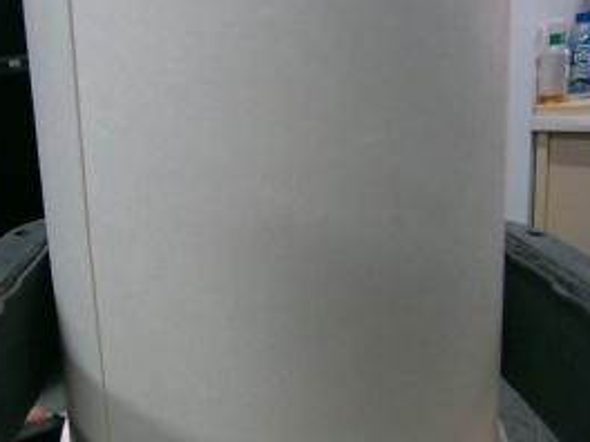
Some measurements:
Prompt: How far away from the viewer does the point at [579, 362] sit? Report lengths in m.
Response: 0.075 m.

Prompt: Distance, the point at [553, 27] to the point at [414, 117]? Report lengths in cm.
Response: 145.2 cm.

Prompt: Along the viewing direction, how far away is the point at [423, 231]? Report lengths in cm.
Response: 6.4 cm.

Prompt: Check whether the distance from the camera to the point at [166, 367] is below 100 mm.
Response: Yes.

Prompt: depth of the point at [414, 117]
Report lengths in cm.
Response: 6.0 cm.

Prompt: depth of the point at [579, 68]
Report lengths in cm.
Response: 137.1 cm.

